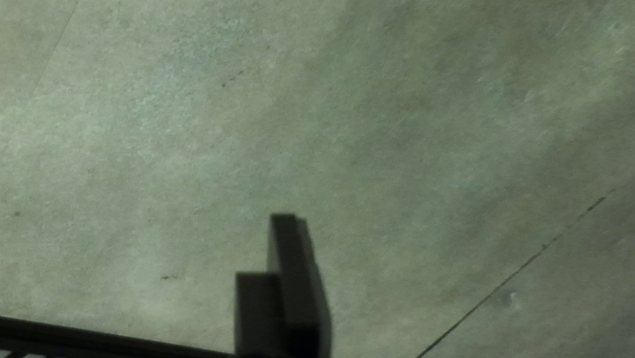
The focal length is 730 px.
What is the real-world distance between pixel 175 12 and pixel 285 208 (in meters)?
0.122

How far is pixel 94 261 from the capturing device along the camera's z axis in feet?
1.089

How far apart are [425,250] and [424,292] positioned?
0.039 metres

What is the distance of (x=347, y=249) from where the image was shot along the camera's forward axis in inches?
15.21

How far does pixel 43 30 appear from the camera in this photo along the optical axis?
0.245 metres

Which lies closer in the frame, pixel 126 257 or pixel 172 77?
pixel 172 77

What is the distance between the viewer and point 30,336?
34.5 centimetres

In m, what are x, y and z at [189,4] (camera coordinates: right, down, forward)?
(-0.046, -0.062, 0.258)

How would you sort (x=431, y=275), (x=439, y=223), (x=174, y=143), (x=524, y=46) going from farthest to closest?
(x=431, y=275)
(x=439, y=223)
(x=524, y=46)
(x=174, y=143)

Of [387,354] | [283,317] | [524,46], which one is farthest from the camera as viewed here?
[387,354]

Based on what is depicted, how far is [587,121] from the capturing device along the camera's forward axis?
0.374 metres

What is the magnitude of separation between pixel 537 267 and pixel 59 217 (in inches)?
11.31

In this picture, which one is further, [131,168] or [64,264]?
[64,264]

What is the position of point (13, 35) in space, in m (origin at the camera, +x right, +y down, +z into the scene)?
(-0.105, -0.050, 0.242)

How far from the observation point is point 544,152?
0.380m

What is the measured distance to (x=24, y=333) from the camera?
1.124 feet

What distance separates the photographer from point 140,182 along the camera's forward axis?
1.008 feet

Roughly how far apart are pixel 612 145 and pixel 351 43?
17.0cm

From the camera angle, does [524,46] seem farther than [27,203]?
Yes

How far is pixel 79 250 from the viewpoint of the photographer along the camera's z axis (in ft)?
1.060

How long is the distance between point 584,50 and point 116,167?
0.684 ft

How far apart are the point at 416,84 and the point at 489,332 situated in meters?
0.235

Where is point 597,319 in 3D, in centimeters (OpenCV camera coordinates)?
(18.9, 9.7, 52.7)
